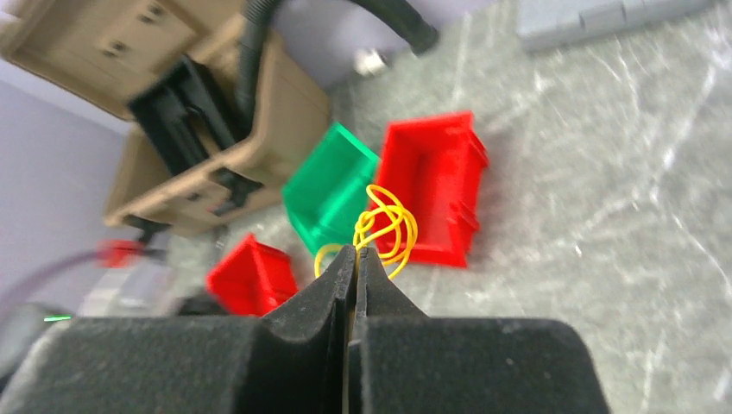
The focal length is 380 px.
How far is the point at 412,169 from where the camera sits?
542 millimetres

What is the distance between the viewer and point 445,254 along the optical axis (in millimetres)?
436

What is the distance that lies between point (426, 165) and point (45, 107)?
828 millimetres

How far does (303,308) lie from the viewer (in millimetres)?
84

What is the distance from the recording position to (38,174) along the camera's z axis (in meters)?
0.748

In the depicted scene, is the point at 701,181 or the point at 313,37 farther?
the point at 313,37

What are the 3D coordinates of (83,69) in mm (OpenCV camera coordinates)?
(-556, -261, 711)

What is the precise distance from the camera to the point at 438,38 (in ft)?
2.070

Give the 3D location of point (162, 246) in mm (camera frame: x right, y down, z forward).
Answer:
(-512, 100, 906)

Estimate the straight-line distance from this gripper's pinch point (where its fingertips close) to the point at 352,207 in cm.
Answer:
37.6

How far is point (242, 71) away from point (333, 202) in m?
0.263

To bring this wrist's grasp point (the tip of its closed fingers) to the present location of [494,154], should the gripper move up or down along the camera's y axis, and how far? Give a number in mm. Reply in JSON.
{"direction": "up", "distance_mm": 86}

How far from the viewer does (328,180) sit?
61.7 cm

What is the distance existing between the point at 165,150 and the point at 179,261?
254mm

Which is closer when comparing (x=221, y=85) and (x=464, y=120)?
(x=464, y=120)

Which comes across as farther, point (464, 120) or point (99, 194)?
point (99, 194)

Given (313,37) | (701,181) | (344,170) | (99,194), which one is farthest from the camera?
(99,194)

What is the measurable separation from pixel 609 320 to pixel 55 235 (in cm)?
95.0

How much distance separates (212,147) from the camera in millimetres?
737

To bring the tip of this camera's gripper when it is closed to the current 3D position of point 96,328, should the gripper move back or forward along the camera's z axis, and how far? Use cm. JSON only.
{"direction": "back", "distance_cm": 11.6}

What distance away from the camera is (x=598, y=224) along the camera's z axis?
396 millimetres

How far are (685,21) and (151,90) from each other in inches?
32.07

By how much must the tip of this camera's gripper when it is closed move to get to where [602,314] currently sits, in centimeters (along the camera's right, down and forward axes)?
(23.2, 8.9, 21.7)

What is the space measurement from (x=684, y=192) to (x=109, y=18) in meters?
0.845

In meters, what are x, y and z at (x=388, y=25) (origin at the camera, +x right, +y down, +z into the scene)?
(0.026, -0.289, 0.599)

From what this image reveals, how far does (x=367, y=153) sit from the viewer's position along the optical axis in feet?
1.685

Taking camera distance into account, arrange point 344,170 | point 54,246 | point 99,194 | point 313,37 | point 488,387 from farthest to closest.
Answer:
point 99,194
point 54,246
point 313,37
point 344,170
point 488,387
